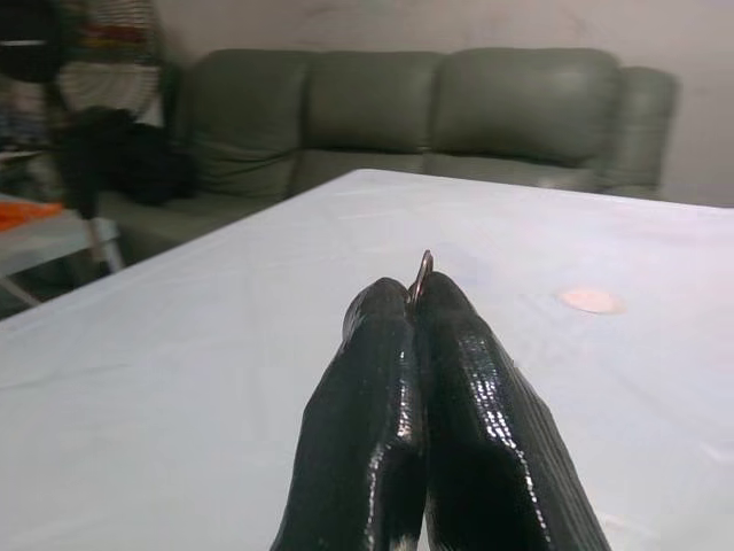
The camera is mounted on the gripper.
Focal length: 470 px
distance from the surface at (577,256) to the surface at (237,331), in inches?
The 3D distance between the surface at (577,256) and the surface at (237,331) comes to 13.2 inches.
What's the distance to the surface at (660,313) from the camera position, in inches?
In camera coordinates, the surface at (660,313) has a depth of 14.3 inches.
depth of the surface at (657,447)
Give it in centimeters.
Looking through the camera, the surface at (657,447) is about 23.7 centimeters away.
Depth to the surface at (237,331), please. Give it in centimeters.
In this image, the depth of the surface at (237,331) is roughly 32.9 centimeters.
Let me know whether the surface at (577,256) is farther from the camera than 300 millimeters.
yes
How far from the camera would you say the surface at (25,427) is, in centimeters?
Measured from the camera, the surface at (25,427) is 24.0 centimeters away.
